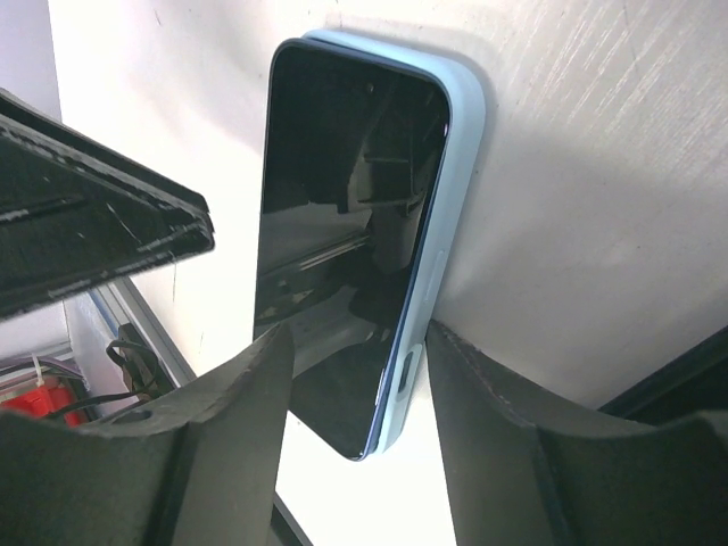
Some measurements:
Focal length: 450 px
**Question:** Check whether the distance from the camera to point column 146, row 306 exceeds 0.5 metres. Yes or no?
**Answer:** No

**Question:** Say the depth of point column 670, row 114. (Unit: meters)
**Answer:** 0.089 metres

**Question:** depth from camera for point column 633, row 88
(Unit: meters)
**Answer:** 0.092 metres

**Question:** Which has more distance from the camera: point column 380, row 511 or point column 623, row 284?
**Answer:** Point column 380, row 511

